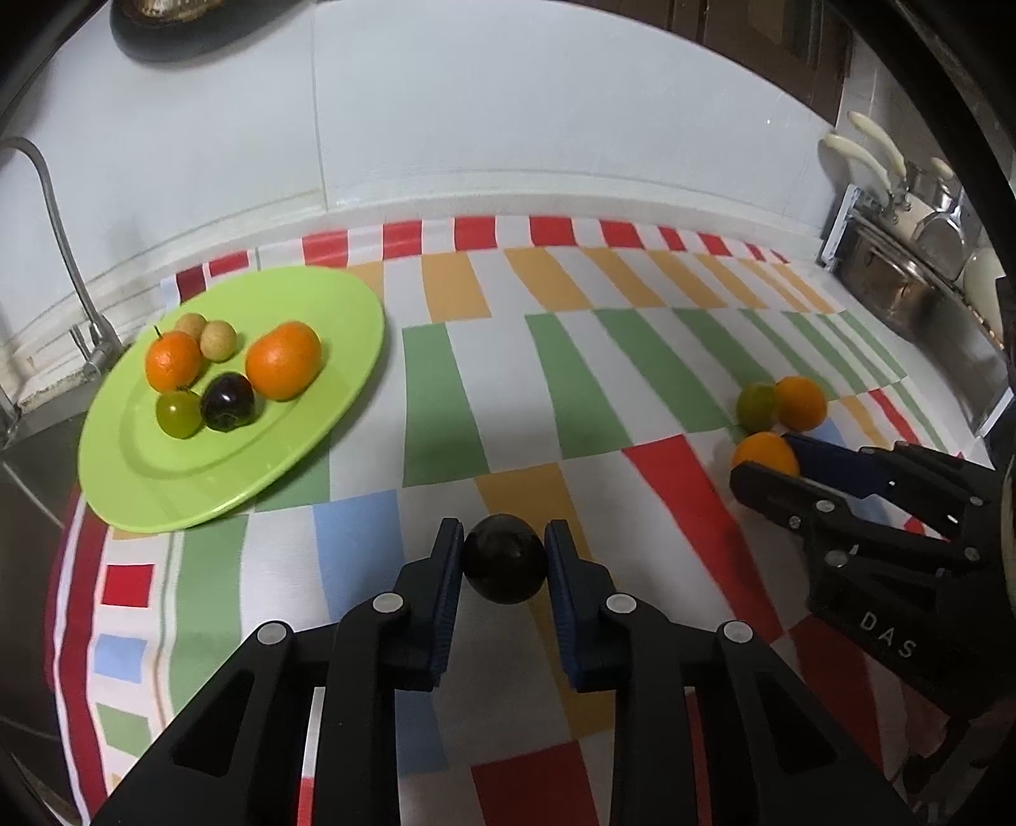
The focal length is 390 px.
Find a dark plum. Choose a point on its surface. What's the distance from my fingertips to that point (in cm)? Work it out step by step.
Where the fingertips would meet: pixel (503, 533), depth ≈ 13.1 cm
Dark plum: pixel (503, 567), depth ≈ 10.6 cm
Forward = object depth − fingertip depth = 10.6 − 13.1 = -2.5 cm
Right of the fingertips ≈ 0.0 cm
Down from the fingertips ≈ 0.4 cm
Total distance = √(forward² + right² + down²) = √((-2.5)² + 0.0² + 0.4²) = 2.5 cm
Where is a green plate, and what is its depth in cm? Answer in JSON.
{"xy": [191, 471], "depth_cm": 14.4}
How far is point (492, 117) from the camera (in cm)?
26.0
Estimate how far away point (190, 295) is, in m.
0.259
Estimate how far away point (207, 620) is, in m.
0.108
